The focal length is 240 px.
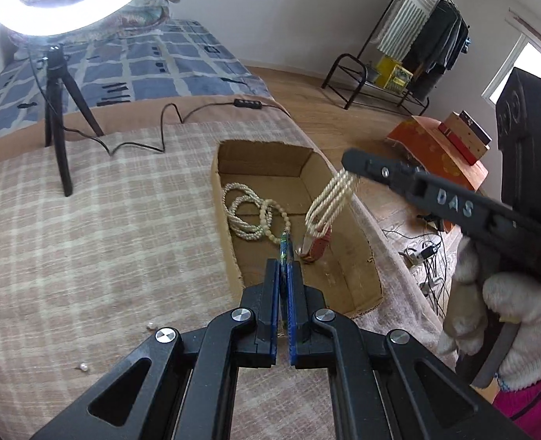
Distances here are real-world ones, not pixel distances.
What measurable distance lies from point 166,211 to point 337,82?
2238 mm

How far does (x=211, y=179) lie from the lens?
32.6cm

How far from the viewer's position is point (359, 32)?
5.144ft

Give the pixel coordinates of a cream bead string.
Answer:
[276, 217]

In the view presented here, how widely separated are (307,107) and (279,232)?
1.310 meters

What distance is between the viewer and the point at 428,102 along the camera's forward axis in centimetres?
221.0

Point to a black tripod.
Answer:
[59, 123]

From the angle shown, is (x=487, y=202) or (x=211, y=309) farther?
(x=211, y=309)

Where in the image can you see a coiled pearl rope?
(241, 213)

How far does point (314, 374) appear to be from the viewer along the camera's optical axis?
238mm

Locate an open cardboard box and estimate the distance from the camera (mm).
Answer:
[349,272], 319 mm

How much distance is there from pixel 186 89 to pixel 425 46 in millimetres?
2087

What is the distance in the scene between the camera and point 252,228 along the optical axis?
0.312m

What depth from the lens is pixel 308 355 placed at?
0.065 metres

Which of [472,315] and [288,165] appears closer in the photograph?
[472,315]

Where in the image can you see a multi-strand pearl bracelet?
[329,203]

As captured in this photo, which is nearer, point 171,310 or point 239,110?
point 171,310

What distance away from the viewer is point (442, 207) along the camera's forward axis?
87 mm

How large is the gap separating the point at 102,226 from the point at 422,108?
10.830 ft

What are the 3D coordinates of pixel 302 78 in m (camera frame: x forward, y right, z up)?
(1.719, 0.252, 1.146)

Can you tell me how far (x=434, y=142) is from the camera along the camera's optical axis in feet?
4.012

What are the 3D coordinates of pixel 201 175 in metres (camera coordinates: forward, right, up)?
(0.354, -0.105, 0.067)
